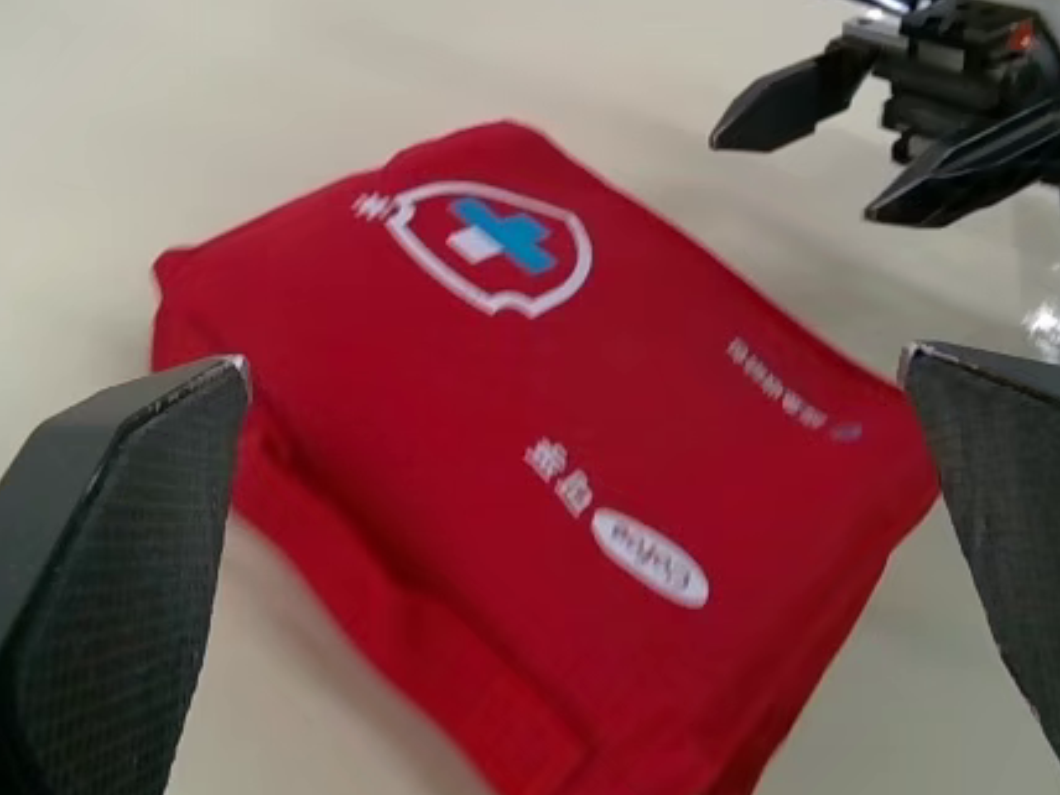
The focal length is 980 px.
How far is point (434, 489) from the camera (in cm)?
21.8
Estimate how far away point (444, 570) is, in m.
0.207
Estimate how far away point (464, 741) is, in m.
0.200
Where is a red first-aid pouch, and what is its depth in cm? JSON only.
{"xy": [593, 499], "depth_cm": 22.4}
